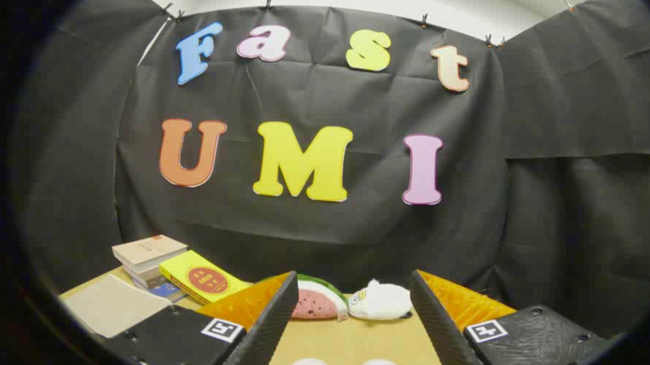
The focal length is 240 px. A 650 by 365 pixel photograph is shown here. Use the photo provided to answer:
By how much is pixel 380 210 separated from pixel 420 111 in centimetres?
48.8

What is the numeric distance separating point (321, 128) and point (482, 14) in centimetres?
134.9

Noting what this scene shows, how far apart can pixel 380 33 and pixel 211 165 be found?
0.978 m

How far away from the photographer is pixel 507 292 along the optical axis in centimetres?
72.4

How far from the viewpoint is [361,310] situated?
0.561 m

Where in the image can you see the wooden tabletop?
(357, 351)

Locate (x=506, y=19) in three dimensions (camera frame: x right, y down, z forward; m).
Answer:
(1.158, -1.268, 0.799)

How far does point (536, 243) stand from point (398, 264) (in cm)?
62.3

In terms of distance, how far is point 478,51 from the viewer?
32.70 inches

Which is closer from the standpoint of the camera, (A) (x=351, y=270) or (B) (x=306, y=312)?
(B) (x=306, y=312)

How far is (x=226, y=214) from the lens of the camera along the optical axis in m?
0.864

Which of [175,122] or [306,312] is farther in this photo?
[175,122]

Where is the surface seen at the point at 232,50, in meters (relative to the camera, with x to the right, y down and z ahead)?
(-0.452, -0.663, 0.842)

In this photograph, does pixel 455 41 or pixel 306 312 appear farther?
pixel 455 41

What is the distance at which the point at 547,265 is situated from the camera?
551mm

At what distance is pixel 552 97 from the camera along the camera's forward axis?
0.540 metres

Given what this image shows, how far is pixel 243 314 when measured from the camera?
9.5cm

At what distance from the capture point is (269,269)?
86.4cm
